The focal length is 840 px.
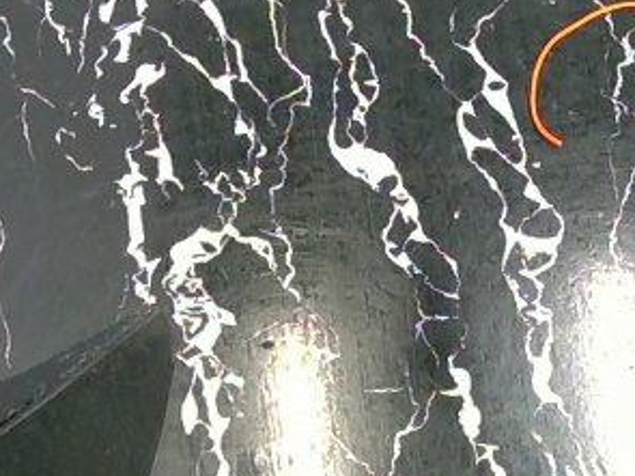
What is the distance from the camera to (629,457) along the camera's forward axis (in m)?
0.33

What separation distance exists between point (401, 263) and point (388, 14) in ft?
0.35

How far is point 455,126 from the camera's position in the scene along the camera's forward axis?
0.35 m

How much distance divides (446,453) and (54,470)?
0.26m

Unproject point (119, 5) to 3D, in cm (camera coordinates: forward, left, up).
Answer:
(37.7, 8.5, 10.1)

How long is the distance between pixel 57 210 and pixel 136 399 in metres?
0.26

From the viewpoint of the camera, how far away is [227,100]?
0.37 meters

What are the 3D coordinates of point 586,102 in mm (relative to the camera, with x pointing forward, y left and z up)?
(340, -112, 57)

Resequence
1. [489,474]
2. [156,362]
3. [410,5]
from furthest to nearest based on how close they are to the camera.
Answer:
[410,5] > [489,474] > [156,362]

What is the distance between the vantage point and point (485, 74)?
1.143ft

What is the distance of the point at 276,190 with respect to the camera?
359mm

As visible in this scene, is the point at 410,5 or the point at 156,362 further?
the point at 410,5

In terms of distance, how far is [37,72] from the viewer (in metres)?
0.38

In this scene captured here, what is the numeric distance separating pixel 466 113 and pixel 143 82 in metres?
0.14

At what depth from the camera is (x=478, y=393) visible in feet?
1.11

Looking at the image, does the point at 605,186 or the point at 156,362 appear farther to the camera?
the point at 605,186

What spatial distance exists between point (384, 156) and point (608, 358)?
12.5cm

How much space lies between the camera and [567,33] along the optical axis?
344 mm

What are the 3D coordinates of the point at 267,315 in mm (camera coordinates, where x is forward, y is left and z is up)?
(355, 20, -32)

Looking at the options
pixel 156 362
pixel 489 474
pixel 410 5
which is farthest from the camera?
pixel 410 5

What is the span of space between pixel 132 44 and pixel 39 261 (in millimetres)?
101

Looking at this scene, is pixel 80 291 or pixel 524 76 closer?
pixel 524 76

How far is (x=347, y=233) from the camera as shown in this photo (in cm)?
35.3
